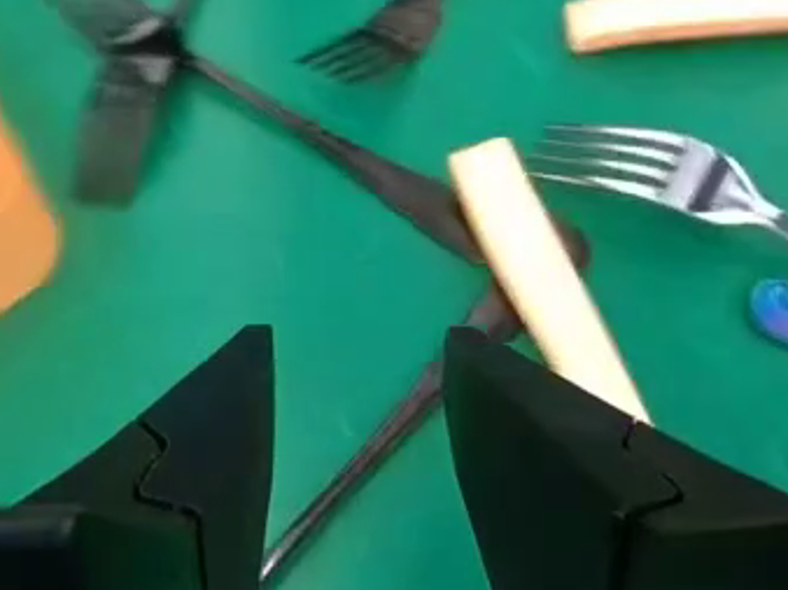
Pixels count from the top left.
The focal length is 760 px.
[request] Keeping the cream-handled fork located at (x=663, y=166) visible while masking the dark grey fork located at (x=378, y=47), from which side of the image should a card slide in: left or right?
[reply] left
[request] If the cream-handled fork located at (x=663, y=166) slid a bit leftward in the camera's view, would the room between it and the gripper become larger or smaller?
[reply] smaller
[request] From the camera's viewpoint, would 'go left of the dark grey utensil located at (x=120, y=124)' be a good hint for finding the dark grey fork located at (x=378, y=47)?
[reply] no
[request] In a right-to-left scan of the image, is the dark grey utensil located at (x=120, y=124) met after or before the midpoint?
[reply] after
